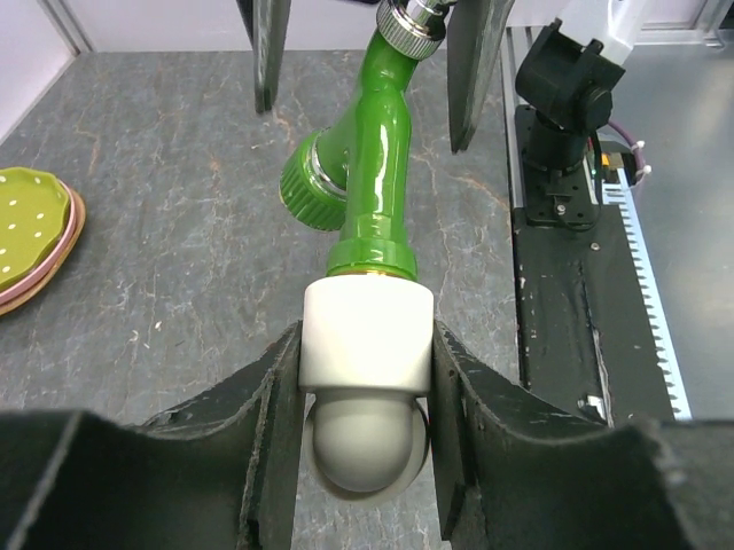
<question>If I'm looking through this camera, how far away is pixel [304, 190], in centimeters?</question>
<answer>17.3 cm</answer>
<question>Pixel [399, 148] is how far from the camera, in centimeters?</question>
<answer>14.0 cm</answer>
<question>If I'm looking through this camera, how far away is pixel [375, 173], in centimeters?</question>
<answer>13.5 cm</answer>
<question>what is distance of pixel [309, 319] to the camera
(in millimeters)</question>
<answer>121 mm</answer>
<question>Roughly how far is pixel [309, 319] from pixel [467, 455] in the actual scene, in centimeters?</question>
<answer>5.3 cm</answer>
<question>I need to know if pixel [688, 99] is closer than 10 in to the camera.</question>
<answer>nope</answer>
